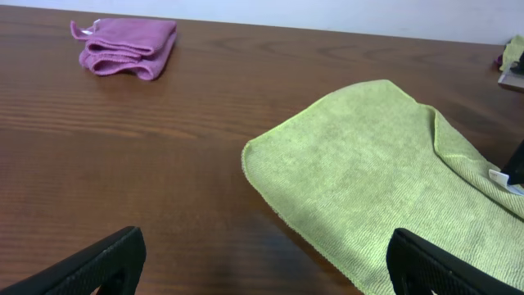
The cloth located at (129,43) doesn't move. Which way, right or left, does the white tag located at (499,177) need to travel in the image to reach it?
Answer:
left
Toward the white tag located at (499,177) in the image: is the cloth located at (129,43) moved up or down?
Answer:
down
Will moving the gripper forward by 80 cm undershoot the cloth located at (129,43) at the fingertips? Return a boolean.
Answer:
false
